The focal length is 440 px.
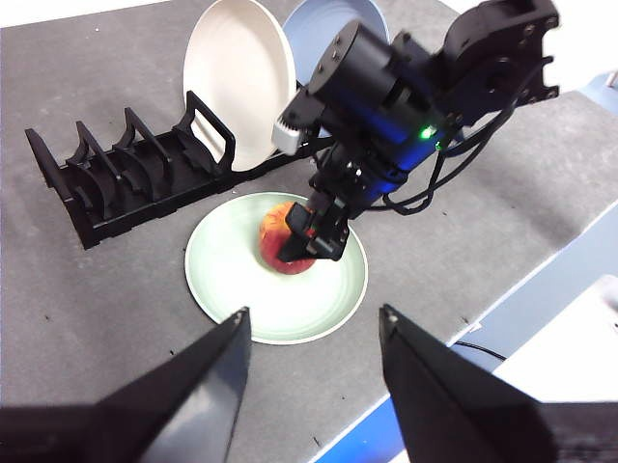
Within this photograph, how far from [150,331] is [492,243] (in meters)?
0.43

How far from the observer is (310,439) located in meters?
0.40

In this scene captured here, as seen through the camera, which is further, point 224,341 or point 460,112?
point 460,112

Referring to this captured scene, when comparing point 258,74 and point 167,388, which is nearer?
point 167,388

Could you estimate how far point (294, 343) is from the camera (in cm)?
44.2

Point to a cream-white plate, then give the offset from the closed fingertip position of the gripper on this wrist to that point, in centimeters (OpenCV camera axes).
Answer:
[238, 77], offset (-9.8, -22.2, 42.2)

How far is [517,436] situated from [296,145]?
328mm

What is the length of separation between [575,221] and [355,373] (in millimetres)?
417

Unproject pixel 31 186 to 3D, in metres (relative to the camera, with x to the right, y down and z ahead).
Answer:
(-0.338, -0.054, 0.523)

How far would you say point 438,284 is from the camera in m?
0.53

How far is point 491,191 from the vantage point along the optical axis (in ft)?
2.13

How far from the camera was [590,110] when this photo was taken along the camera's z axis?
0.84 meters

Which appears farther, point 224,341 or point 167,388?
point 224,341

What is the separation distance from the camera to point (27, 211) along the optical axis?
1.641 ft

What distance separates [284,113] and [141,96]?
0.39m

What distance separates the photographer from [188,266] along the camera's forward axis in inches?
18.13

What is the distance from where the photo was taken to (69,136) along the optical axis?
581 mm

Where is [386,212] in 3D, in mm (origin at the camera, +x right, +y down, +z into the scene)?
(95, -26, 589)
